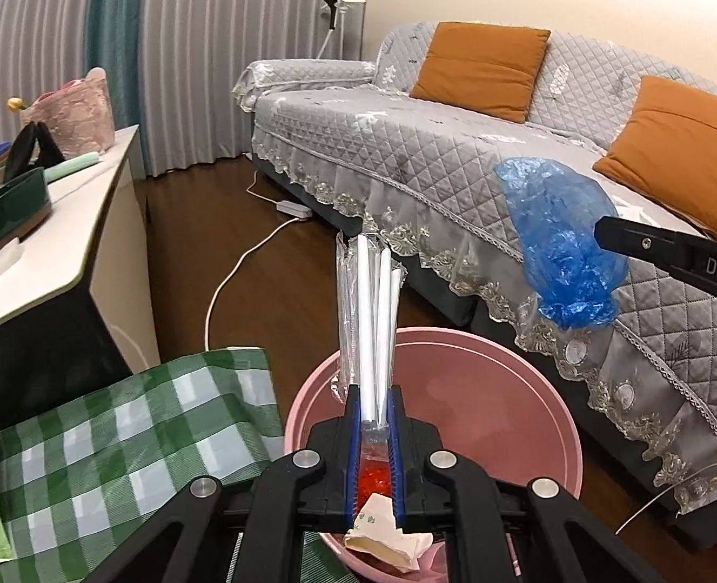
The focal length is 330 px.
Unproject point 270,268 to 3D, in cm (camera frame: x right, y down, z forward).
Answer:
(-24.4, -6.5, 90.0)

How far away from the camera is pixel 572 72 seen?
757 millimetres

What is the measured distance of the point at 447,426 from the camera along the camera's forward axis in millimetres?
386

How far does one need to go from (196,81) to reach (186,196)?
0.767 m

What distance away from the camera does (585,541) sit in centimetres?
4.0

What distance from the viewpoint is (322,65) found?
1.362 m

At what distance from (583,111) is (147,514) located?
1.272 metres

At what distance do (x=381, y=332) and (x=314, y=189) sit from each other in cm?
92.0

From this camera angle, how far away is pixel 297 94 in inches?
45.01

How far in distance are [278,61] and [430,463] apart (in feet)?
5.520

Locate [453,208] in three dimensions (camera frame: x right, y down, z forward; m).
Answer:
(0.165, -0.147, 0.555)

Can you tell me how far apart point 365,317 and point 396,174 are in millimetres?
582

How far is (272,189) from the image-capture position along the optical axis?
1380mm

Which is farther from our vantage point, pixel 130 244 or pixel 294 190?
pixel 294 190

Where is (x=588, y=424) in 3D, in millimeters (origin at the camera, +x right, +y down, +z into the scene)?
(401, 227, 444)

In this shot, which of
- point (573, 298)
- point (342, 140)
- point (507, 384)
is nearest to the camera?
point (573, 298)

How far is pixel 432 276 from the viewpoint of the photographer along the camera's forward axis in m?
0.672

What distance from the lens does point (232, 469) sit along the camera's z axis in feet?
0.565

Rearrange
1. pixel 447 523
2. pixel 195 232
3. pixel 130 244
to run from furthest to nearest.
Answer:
pixel 195 232, pixel 130 244, pixel 447 523

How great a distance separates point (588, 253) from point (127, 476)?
1.026 ft

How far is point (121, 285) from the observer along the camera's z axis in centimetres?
28.8

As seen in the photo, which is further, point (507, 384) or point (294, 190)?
point (294, 190)
